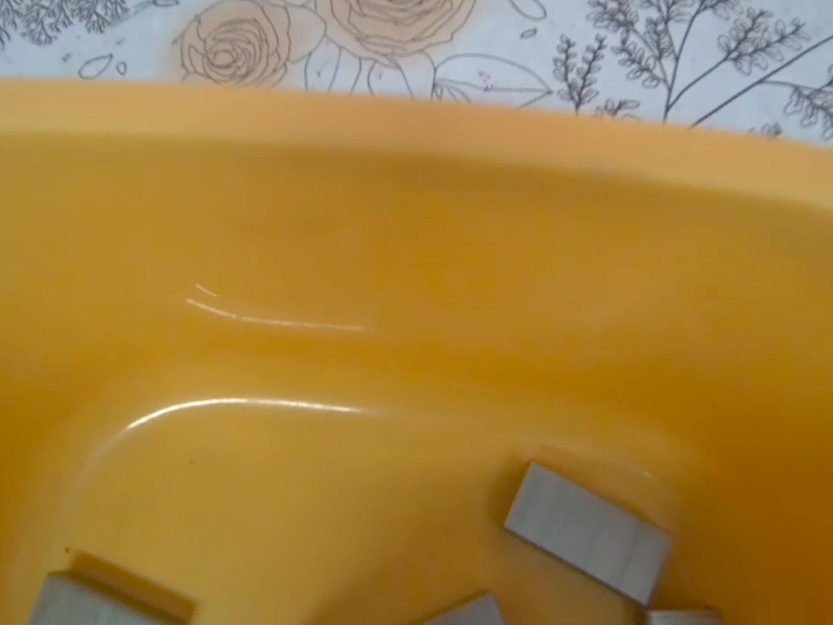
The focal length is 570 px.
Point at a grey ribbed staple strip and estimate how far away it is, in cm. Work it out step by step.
Pixel: (563, 518)
Edges: (517, 494), (660, 572)
Apparent span = sqrt((660 - 517)^2 + (572 - 494)^2) = 163 px
Real span: about 2.7 cm
Distance from the camera = focal length * real span / apparent span = 570 * 2.7 / 163 = 9.4 cm
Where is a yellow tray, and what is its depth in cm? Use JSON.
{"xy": [203, 335], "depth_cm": 9.7}
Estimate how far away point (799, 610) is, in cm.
9.1
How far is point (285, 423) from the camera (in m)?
0.110
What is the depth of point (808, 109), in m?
0.121
